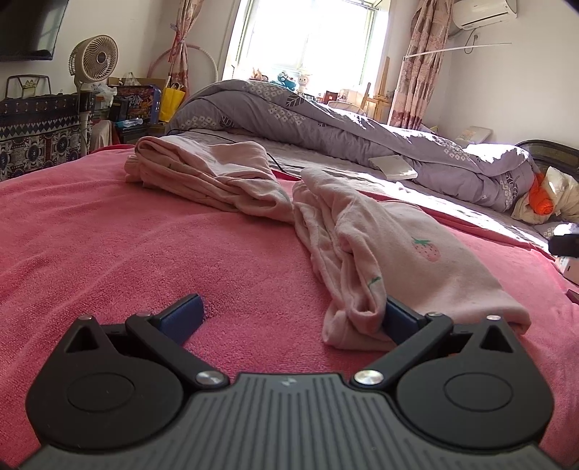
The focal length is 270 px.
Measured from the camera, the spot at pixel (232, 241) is 9in away.
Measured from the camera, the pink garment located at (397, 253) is 7in away.
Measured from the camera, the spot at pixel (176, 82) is 79in away.
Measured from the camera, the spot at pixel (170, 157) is 11in away.
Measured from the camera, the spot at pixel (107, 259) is 6in away.
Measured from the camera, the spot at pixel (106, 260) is 6in away.
